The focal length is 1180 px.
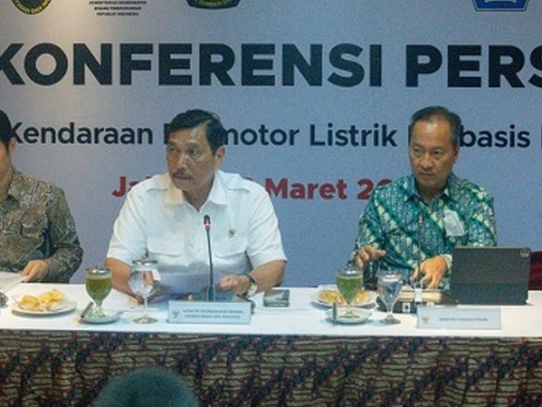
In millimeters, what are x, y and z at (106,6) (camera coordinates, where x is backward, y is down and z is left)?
(-5555, -935, 784)

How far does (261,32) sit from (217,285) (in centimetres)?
206

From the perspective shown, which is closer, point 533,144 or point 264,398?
point 264,398

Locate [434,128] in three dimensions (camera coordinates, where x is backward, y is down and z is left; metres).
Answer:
(-4.06, -0.26, -0.56)

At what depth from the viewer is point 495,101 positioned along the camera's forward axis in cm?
552

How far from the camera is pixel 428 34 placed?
550cm

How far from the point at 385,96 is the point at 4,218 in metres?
2.00

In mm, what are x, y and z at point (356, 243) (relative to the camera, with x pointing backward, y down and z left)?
(-4258, 143, -309)

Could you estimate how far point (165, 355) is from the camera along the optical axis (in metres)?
3.30

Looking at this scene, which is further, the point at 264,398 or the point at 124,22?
the point at 124,22

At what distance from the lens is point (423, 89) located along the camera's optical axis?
5515 millimetres

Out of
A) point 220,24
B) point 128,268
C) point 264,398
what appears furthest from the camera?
point 220,24

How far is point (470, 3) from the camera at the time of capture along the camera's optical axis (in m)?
5.48

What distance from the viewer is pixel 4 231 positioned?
4352 mm

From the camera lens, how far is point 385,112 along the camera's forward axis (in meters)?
5.53

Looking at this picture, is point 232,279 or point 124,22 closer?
point 232,279

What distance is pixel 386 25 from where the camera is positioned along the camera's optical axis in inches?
216

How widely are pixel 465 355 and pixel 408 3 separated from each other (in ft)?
8.53

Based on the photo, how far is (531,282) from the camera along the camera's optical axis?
5.62 meters

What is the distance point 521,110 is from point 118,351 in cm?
286

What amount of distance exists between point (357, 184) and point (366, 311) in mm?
2135

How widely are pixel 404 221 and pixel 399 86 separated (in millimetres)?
1460

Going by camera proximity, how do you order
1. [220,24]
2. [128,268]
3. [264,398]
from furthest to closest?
[220,24]
[128,268]
[264,398]
